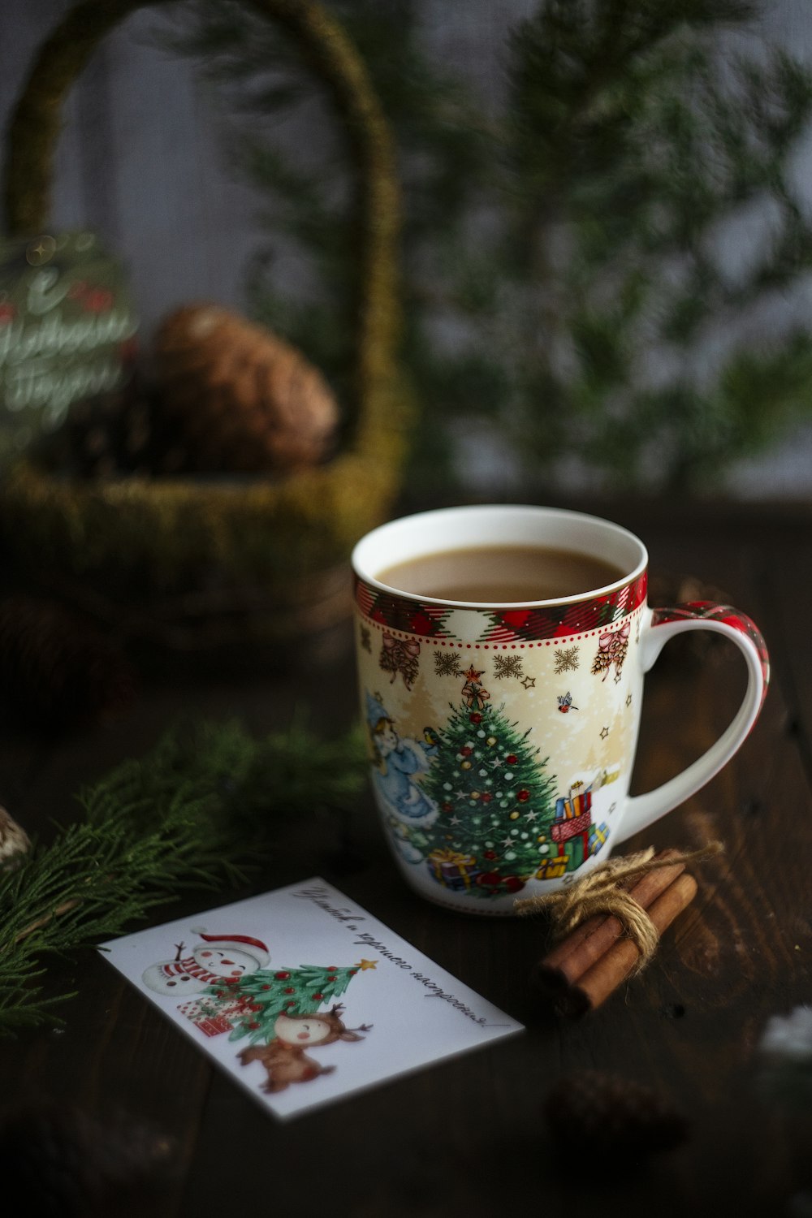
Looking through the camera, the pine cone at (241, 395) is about 0.685 meters away.
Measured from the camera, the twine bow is 0.487 meters away.
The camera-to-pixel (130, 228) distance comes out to 0.867 meters.
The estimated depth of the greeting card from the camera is 0.479 meters.
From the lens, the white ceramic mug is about 0.485 meters away.
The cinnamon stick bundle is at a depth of 0.477 meters.
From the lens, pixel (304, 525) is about 0.671 meters away.
